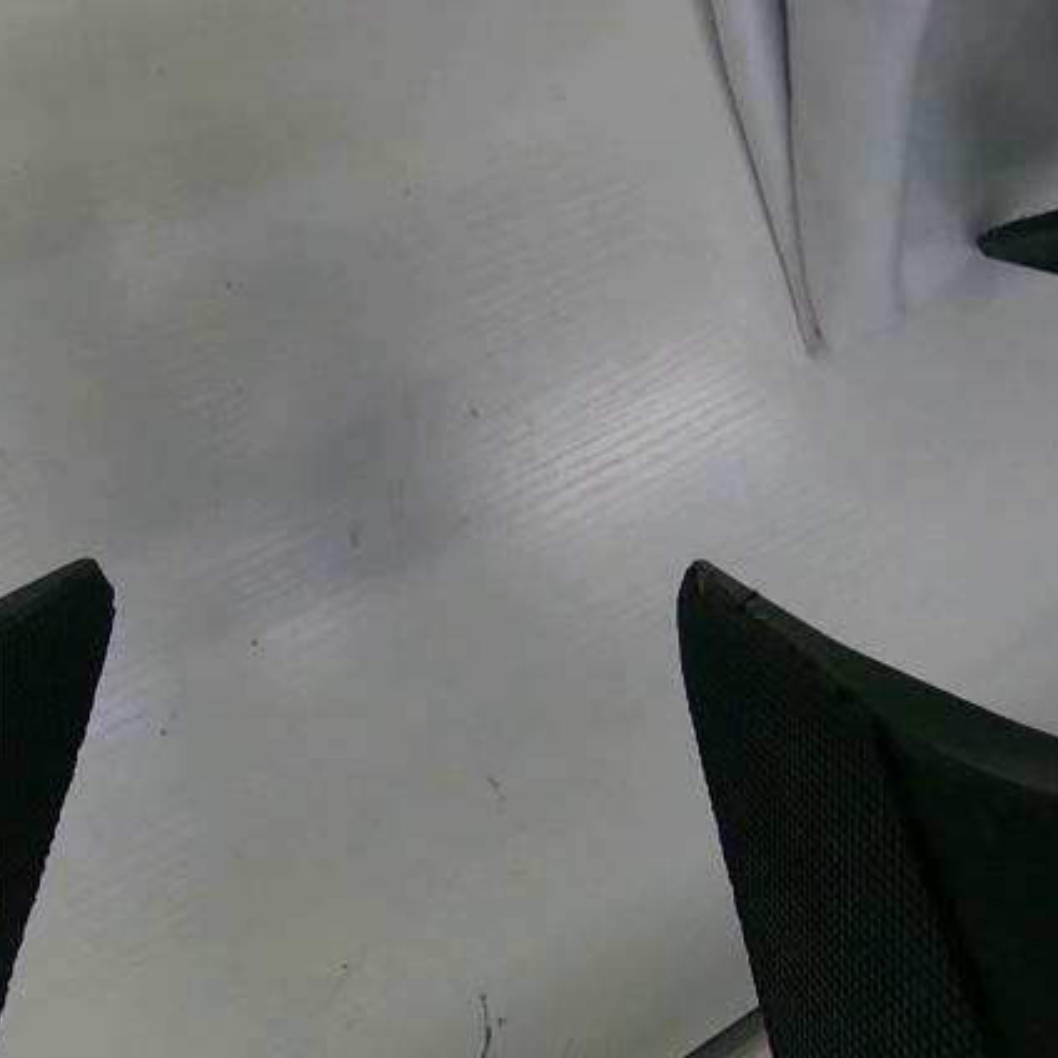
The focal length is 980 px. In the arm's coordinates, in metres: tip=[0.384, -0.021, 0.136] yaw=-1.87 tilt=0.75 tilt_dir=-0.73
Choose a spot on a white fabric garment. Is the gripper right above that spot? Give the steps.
White fabric garment: pixel (934, 91)
Spot straight below the gripper: (242, 436)
Offset right in the picture ≈ 0.229 m
Offset up in the picture ≈ 0.101 m
Picture right, in the arm's axes = (cos(yaw), sin(yaw)) = (cos(-1.87), sin(-1.87)) = (-0.295, -0.956)
Picture up, in the arm's axes = (-sin(yaw), cos(yaw)) = (0.956, -0.295)
Move = offset right * picture right + offset up * picture up = 0.229 * (-0.295, -0.956) + 0.101 * (0.956, -0.295) = (0.029, -0.249) m
Target = tip + move = (0.384, -0.021) + (0.029, -0.249) = (0.413, -0.270) m
Length of the move = sqrt(0.029^2 + (-0.249)^2) = 0.251 m
Lined up (within 0.02 m)? 0.251 >= 0.02, so no
